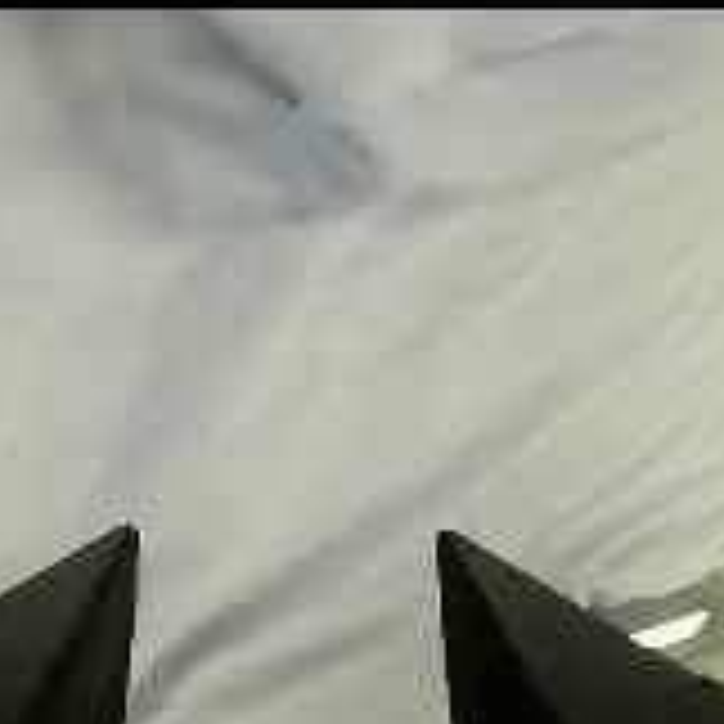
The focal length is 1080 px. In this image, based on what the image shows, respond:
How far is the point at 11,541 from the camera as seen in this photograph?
9.16 inches

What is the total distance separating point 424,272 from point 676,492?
194 mm

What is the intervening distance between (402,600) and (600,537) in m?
0.087

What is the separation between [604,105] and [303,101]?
7.7 cm

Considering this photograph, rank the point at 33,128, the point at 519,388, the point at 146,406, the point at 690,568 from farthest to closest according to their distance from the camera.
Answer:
1. the point at 690,568
2. the point at 519,388
3. the point at 146,406
4. the point at 33,128

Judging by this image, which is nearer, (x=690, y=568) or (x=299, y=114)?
(x=299, y=114)

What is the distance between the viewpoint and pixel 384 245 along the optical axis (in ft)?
0.768

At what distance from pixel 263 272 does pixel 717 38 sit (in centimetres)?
11.6

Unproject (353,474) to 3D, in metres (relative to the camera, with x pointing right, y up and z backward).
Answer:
(-0.002, -0.029, -0.282)

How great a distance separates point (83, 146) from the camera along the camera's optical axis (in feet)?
0.597

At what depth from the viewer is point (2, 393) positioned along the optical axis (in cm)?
20.6

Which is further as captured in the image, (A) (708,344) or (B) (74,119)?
(A) (708,344)

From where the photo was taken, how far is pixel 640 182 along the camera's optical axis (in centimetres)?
26.7

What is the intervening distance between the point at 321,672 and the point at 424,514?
0.227 ft

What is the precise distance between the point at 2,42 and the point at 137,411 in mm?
87

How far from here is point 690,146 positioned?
0.269m

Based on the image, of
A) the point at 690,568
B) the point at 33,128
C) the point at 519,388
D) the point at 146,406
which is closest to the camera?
the point at 33,128

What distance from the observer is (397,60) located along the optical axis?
20.4 centimetres

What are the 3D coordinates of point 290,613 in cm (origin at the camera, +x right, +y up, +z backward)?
(-2.1, -7.3, -31.0)

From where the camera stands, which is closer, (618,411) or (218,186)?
(218,186)

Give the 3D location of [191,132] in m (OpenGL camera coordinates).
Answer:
(-0.030, 0.041, -0.191)

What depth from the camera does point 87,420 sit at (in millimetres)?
222

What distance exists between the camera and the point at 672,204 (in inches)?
11.04
